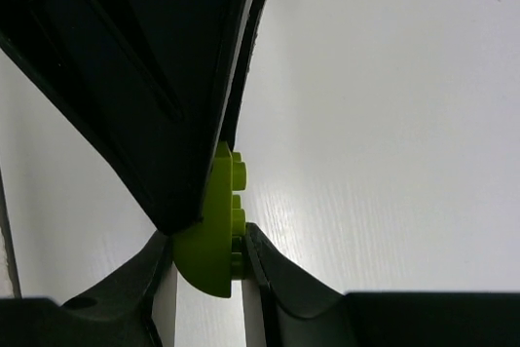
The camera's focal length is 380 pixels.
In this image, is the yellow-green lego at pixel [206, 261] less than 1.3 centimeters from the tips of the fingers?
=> no
